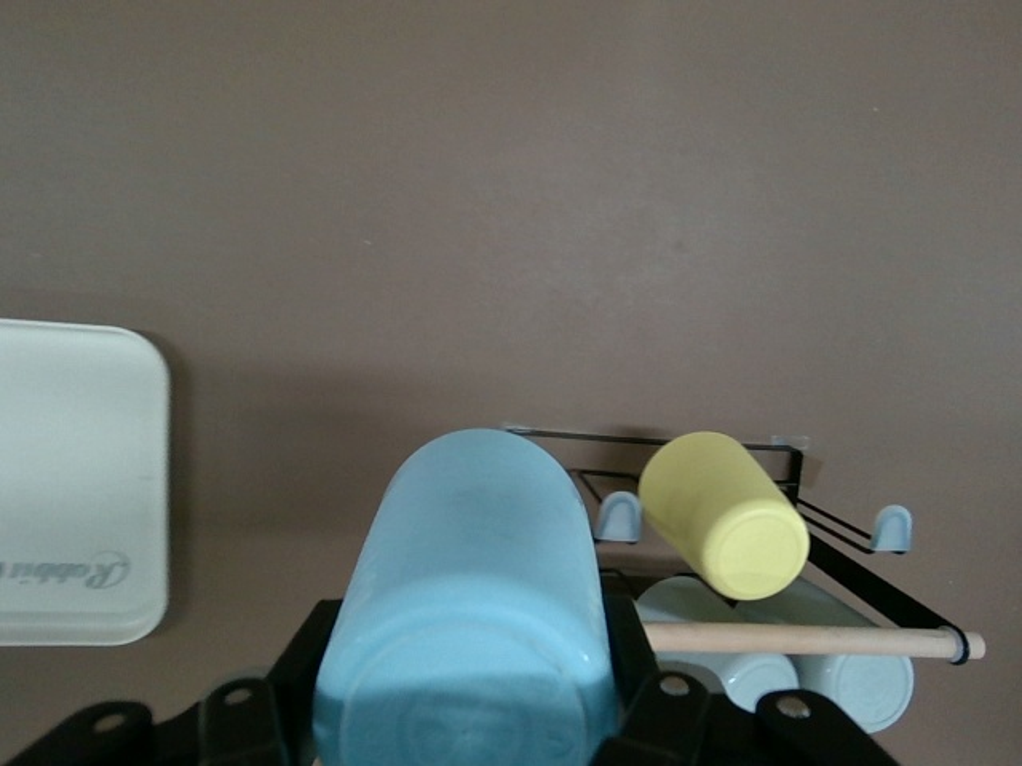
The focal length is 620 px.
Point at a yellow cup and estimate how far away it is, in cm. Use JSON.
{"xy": [708, 495], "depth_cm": 32.5}
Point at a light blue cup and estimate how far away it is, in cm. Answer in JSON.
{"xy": [467, 658], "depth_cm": 11.1}
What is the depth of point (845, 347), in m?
0.472
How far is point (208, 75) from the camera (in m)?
0.391
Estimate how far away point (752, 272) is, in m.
0.455
